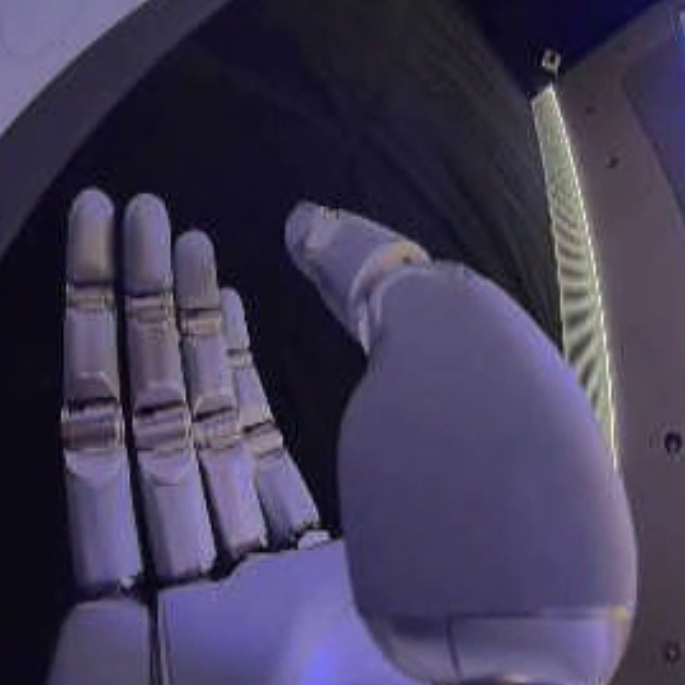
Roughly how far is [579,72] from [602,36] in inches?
12.25

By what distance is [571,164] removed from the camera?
1.962 meters

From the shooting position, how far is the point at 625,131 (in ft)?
5.206

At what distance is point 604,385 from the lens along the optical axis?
1418 millimetres

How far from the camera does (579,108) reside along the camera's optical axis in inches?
77.45

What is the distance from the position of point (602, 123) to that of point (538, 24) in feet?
2.643

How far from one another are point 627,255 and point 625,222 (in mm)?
180

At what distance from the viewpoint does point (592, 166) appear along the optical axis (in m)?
1.798

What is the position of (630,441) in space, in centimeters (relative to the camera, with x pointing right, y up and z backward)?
(131.9, -36.0, -123.2)

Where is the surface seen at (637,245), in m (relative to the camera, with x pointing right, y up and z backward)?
(1.581, 0.416, -1.421)

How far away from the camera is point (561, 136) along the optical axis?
2.075 meters

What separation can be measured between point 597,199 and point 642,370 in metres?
0.944

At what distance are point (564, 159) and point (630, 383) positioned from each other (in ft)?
4.591

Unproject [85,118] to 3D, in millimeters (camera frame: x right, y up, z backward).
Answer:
(-207, 146, -209)

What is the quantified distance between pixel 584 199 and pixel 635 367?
3.210 feet

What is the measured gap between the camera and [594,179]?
5.796 ft

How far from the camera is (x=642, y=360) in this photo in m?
1.276

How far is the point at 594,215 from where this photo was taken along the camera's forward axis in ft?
5.656
